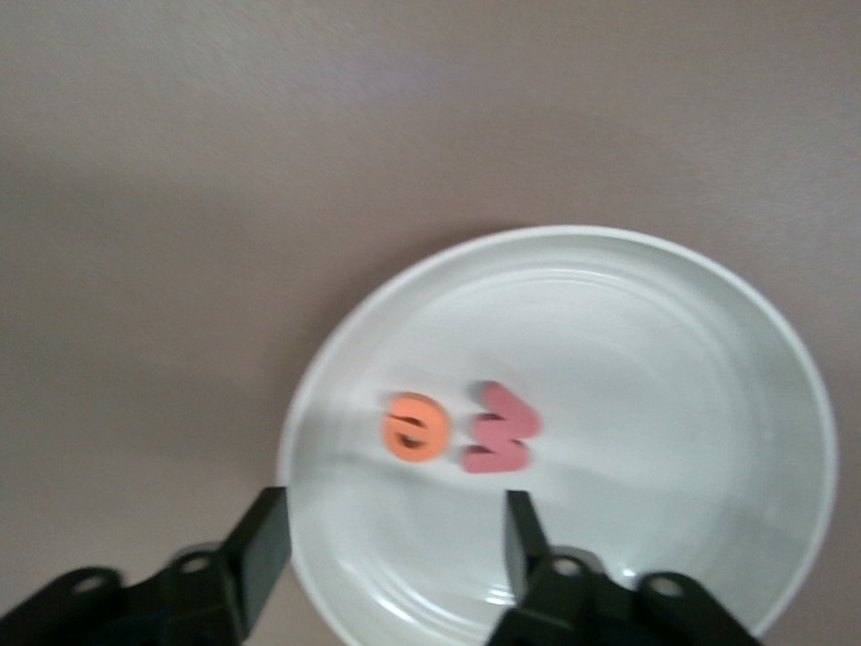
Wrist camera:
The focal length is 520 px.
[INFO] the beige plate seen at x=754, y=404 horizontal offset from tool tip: Right 12.9 centimeters
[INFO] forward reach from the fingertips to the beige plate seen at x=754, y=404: 2.9 centimeters
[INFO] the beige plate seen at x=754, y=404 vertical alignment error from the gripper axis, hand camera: Up 2.7 centimeters
